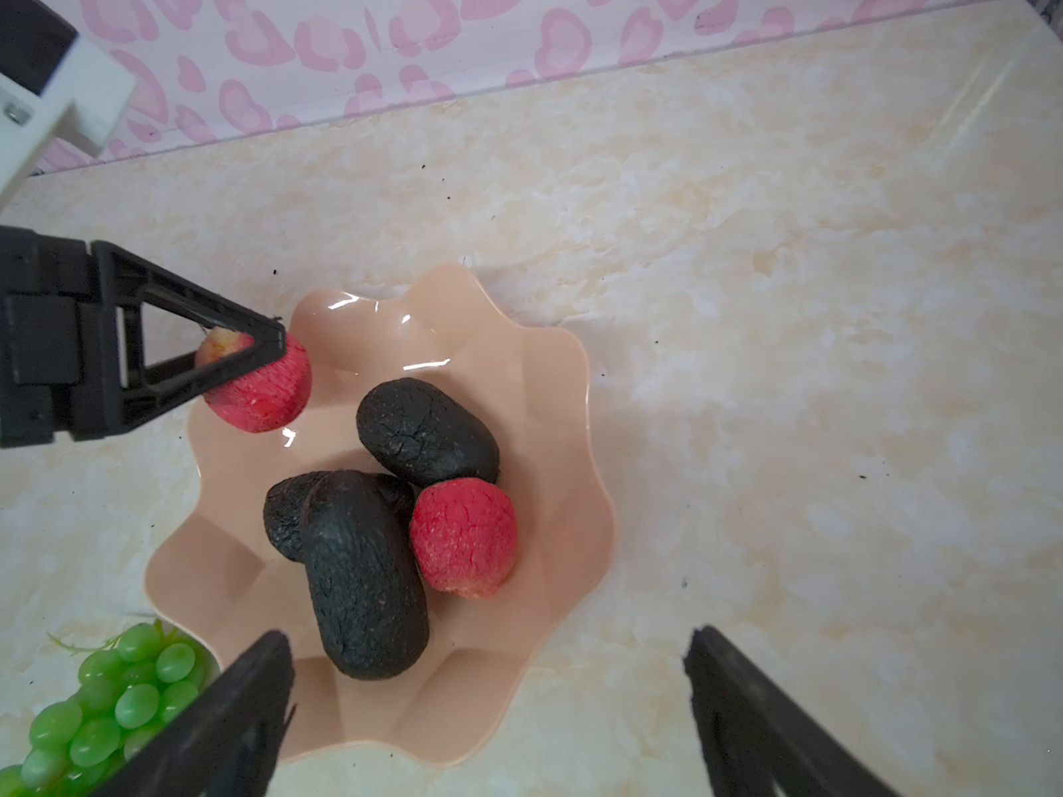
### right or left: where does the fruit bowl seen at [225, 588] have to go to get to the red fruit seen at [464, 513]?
right

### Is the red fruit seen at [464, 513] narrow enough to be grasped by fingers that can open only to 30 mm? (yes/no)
no

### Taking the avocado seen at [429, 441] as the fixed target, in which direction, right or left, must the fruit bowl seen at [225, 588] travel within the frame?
right

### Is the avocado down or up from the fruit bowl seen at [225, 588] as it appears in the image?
up

